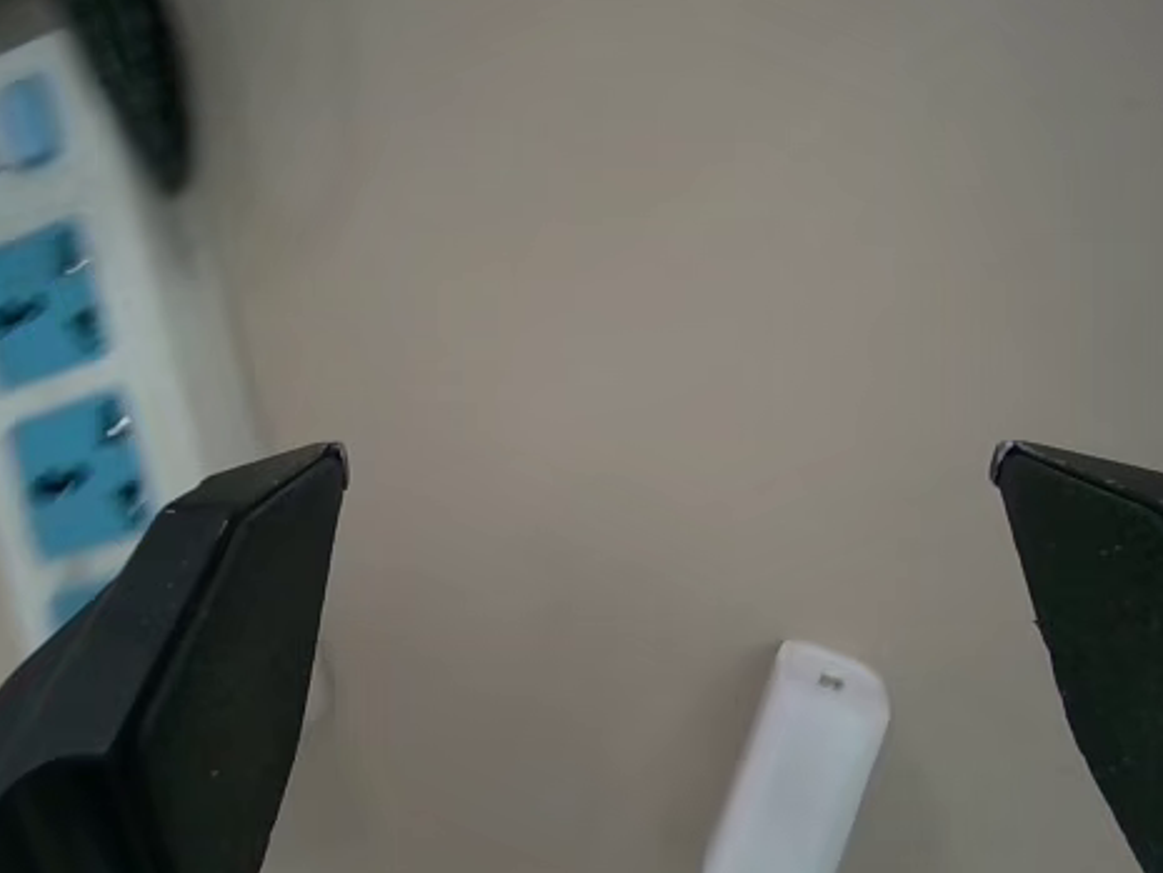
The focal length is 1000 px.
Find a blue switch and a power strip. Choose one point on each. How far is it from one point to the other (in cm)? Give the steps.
Blue switch: pixel (28, 111), depth ≈ 23.2 cm
Power strip: pixel (71, 281), depth ≈ 23.4 cm
Gap in the image plane ≈ 4.1 cm
Depth gap = 23.4 - 23.2 = 0.2 cm
Straight-line distance = √(gap in the image plane² + depth gap²) = √(4.1² + 0.2²) = 4.1 cm
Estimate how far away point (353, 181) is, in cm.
24.2
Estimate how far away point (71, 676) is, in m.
0.063
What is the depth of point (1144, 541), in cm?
7.7
